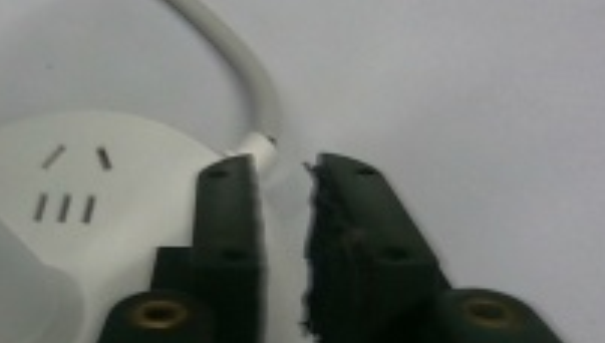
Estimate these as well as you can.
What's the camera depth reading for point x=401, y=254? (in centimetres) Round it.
8cm
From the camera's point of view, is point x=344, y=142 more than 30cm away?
no
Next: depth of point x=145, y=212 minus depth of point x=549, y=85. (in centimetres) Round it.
-5cm
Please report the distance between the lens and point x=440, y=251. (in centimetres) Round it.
17cm
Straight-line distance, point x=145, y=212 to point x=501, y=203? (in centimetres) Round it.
9cm
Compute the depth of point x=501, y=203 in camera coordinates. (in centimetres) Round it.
18cm
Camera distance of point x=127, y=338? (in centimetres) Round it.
7cm
